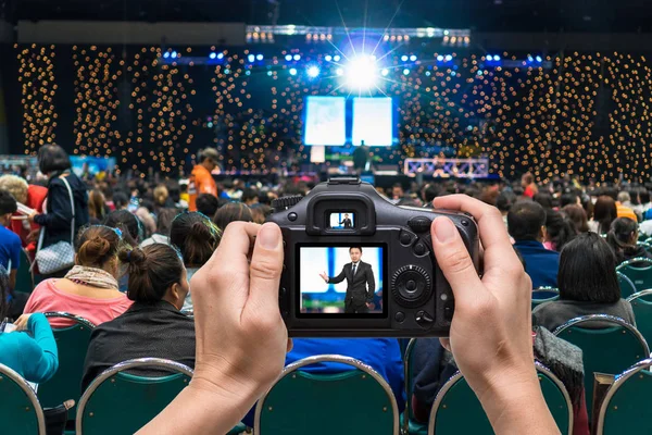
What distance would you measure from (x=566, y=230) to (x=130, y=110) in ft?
50.9

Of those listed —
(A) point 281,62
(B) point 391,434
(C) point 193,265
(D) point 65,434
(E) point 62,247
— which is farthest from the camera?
(A) point 281,62

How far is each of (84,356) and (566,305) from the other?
1.75 metres

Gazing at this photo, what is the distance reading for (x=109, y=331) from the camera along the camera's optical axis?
2350 millimetres

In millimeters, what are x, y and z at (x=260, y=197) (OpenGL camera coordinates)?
(-642, 196, -7824)

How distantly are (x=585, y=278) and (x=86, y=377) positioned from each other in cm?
178

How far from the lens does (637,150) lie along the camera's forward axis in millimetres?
18500

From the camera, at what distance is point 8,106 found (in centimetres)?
1952

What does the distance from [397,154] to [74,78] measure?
7.94 m

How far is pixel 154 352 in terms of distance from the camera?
7.57ft

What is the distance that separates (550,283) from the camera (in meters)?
4.15

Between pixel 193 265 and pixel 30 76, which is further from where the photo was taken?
pixel 30 76

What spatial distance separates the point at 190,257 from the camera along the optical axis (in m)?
3.54

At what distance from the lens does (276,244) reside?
71 cm

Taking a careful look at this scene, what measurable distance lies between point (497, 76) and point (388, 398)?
701 inches

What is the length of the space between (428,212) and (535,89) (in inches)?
748

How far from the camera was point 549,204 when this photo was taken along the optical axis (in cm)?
691

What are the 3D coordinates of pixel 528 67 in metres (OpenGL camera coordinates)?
(4.61, 3.40, -18.25)

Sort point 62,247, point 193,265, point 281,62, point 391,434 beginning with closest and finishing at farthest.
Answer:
point 391,434 < point 193,265 < point 62,247 < point 281,62

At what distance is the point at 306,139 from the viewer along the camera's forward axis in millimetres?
16672

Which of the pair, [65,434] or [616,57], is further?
[616,57]

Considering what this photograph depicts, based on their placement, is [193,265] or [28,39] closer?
[193,265]

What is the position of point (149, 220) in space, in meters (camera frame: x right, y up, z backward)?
(-1.41, -0.02, -6.40)
